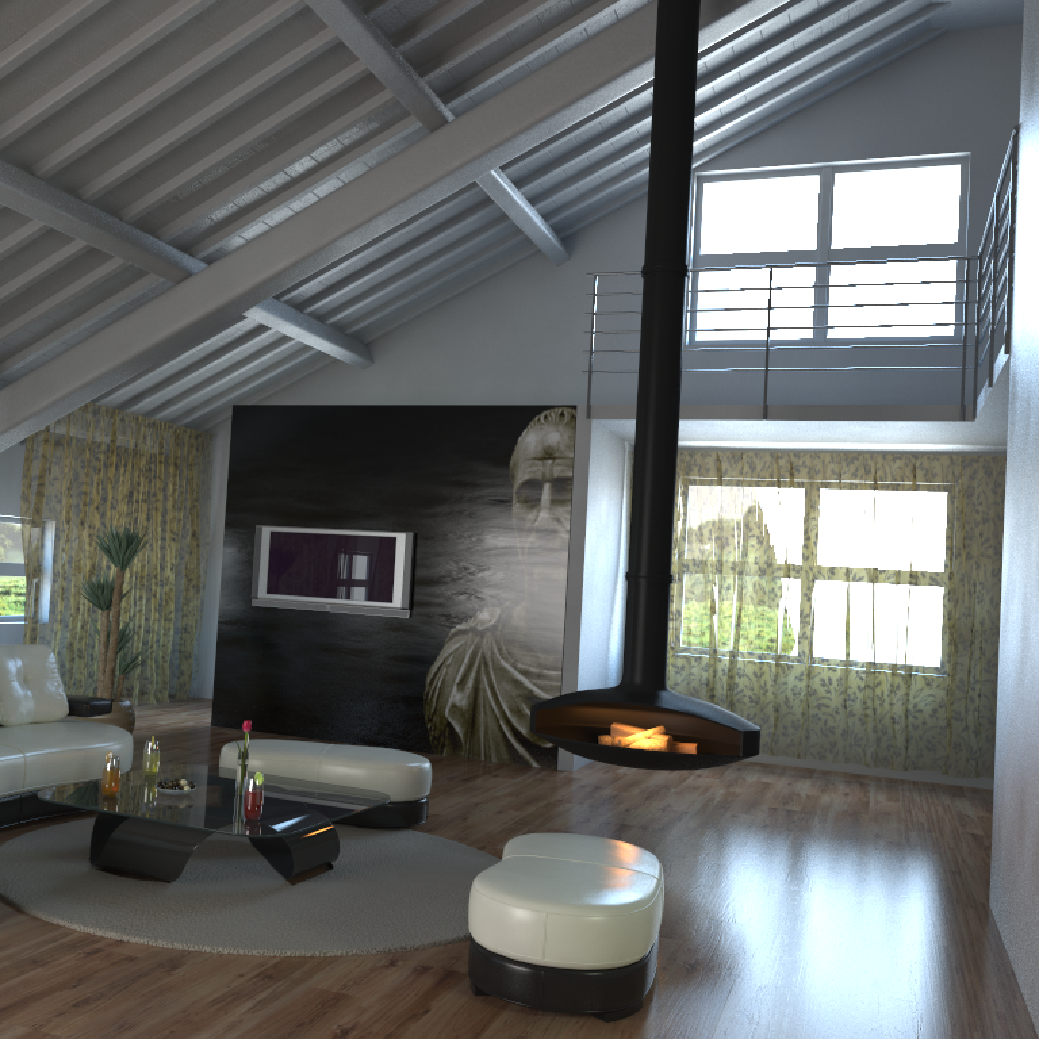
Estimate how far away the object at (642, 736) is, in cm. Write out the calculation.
Opposite edges: (612, 736), (671, 740)
Real span: about 30.5 cm
Apparent span = sqrt((671 - 612)^2 + (740 - 736)^2) = 59 px
Focal length: about 1200 px
Depth = focal length * real span / apparent span = 1200 * 30.5 / 59 = 620.3 cm
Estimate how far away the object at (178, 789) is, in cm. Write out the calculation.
Opposite edges: (156, 788), (195, 788)
Real span: about 16.8 cm
Apparent span = 195 - 156 = 39 px
Depth = focal length * real span / apparent span = 1200 * 16.8 / 39 = 516.9 cm
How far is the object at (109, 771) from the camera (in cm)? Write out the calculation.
Opposite edges: (113, 752), (108, 797)
Real span: about 18.9 cm
Apparent span = sqrt((113 - 108)^2 + (797 - 752)^2) = 45 px
Depth = focal length * real span / apparent span = 1200 * 18.9 / 45 = 504.0 cm
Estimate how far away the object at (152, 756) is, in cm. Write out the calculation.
Opposite edges: (152, 735), (150, 777)
Real span: about 19.0 cm
Apparent span = sqrt((152 - 150)^2 + (777 - 735)^2) = 42 px
Depth = focal length * real span / apparent span = 1200 * 19.0 / 42 = 542.9 cm
